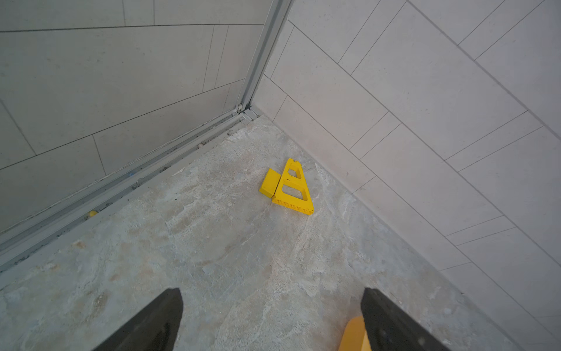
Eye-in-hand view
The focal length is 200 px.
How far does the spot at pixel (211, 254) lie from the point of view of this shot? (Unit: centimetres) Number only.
29.3
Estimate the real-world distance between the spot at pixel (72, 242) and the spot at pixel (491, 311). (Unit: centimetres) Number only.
94.3
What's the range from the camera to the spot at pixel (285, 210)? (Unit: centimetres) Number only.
40.0
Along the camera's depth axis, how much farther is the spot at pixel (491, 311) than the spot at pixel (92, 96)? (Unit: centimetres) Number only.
31.5
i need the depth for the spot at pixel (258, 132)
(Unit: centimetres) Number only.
49.2
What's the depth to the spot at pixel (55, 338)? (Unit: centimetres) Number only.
18.8
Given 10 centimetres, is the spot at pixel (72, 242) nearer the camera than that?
No.
